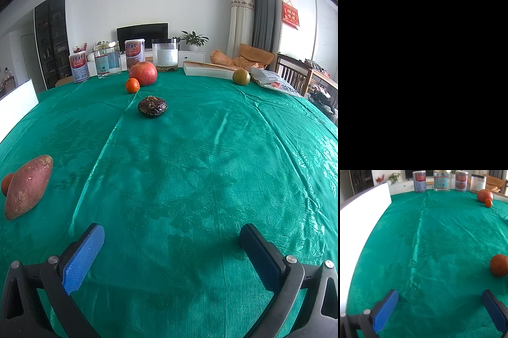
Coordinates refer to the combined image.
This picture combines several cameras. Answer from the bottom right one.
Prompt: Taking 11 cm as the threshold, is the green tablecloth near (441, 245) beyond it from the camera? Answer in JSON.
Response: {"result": true}

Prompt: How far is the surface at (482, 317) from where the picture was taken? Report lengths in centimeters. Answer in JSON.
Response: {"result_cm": 7.9}

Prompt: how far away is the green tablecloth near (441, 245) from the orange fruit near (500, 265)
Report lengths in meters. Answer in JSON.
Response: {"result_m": 0.096}

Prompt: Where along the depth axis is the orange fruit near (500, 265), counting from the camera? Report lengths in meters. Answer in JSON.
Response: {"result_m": 0.096}

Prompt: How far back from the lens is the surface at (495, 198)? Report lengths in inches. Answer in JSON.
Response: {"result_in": 14.3}

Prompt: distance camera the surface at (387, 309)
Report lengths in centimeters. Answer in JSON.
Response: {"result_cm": 8.1}

